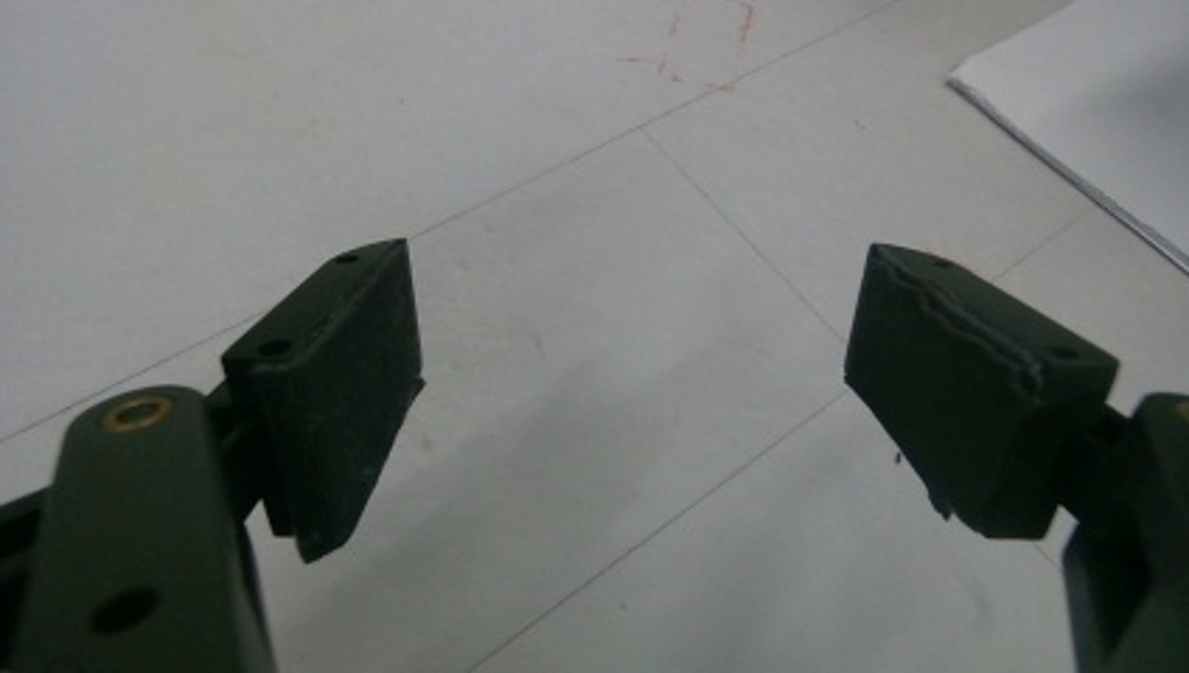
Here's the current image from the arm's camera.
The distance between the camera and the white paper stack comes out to 7 in.
